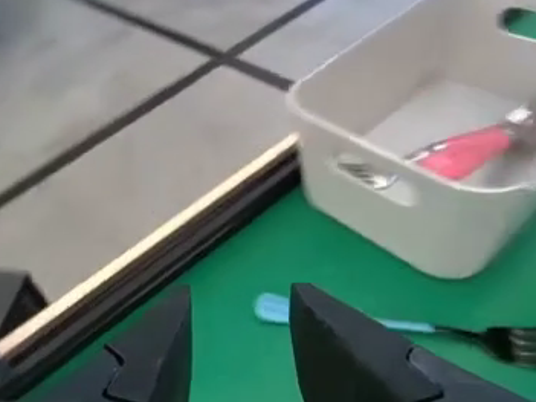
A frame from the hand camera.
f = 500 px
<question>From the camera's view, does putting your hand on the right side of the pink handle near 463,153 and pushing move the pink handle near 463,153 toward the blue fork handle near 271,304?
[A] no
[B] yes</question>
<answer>B</answer>
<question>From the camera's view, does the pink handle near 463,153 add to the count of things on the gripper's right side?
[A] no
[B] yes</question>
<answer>B</answer>
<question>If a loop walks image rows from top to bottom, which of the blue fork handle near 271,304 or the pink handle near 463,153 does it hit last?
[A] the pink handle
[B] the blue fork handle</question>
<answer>B</answer>
